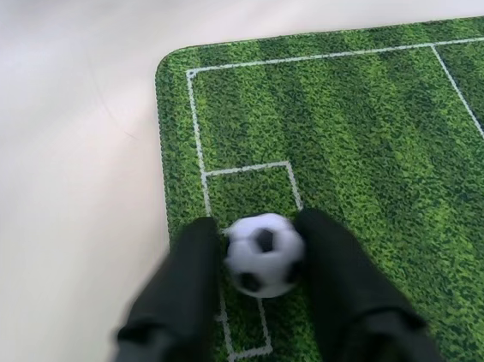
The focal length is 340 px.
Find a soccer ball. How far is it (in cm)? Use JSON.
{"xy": [265, 253], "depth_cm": 8.4}
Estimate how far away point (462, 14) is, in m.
0.153
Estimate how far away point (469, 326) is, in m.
0.093
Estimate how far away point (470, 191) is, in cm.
11.1
